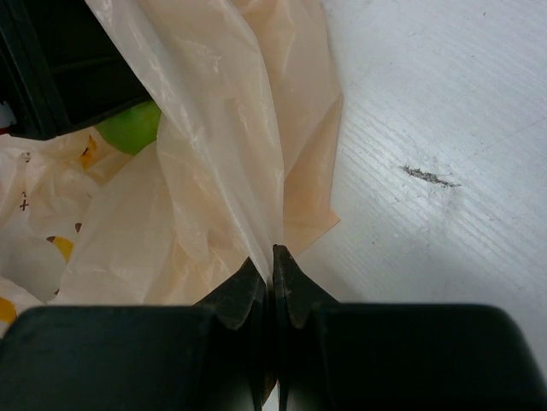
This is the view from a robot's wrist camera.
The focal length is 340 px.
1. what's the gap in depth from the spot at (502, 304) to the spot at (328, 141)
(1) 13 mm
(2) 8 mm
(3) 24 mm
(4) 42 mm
(4) 42 mm
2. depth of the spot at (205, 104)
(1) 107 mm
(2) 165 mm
(2) 165 mm
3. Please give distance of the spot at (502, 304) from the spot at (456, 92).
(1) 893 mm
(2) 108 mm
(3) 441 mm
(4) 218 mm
(2) 108 mm
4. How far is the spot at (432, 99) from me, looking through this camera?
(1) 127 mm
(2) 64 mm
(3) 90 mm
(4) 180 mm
(4) 180 mm
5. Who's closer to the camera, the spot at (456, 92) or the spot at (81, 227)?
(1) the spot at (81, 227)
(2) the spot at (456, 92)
(2) the spot at (456, 92)
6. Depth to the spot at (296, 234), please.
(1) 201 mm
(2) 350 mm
(1) 201 mm
